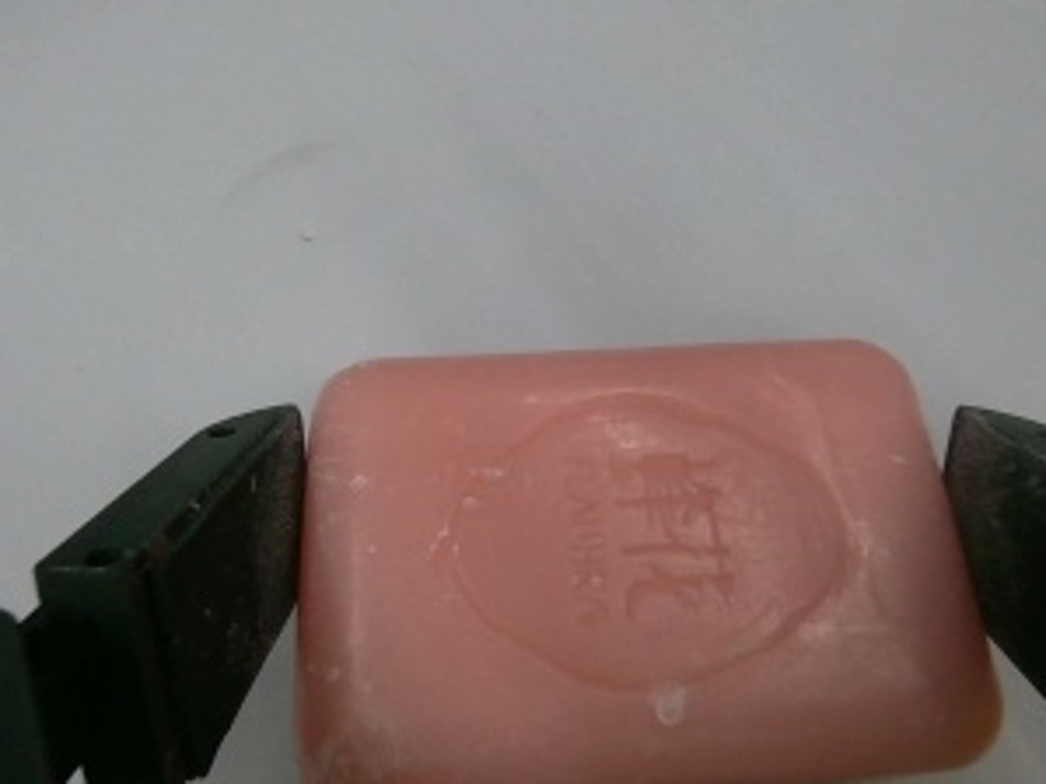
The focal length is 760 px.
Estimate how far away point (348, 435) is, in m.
0.086
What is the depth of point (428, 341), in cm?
12.9
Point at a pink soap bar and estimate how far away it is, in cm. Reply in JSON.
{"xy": [638, 607], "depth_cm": 7.9}
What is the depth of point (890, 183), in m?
0.149
